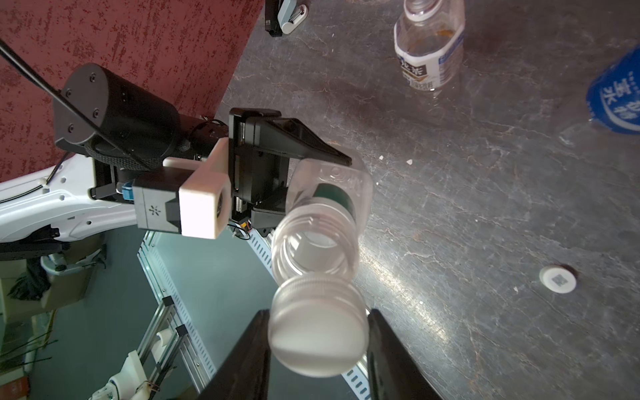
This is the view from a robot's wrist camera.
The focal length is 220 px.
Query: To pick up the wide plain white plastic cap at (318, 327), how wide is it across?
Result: In reality, the wide plain white plastic cap at (318, 327) is 4 centimetres wide.
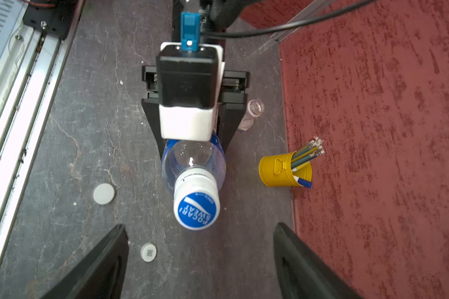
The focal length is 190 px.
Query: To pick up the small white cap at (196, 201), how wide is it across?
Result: In reality, the small white cap at (196, 201) is 3 centimetres wide.
